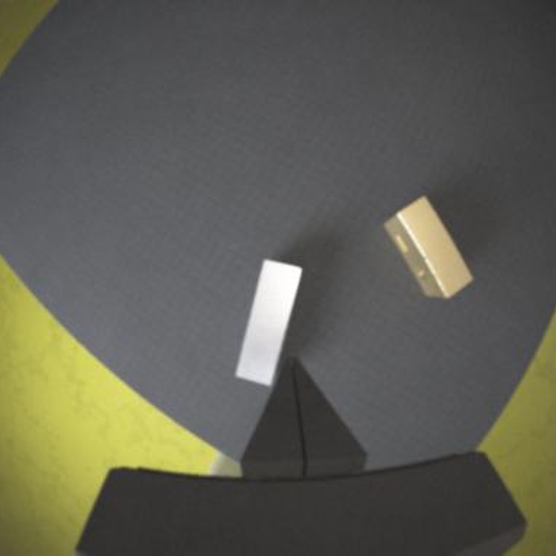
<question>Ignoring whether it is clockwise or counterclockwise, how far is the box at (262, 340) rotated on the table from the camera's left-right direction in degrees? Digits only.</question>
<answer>76</answer>
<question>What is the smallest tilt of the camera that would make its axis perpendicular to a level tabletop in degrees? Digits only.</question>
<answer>6</answer>
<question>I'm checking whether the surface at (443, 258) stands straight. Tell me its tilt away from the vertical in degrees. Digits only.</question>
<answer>90</answer>
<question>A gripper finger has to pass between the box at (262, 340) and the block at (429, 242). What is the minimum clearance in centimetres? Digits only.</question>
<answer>7.4</answer>
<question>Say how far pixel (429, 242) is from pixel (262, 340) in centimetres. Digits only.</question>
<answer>13.2</answer>
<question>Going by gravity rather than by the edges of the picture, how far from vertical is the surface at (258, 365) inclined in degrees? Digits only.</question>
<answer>90</answer>
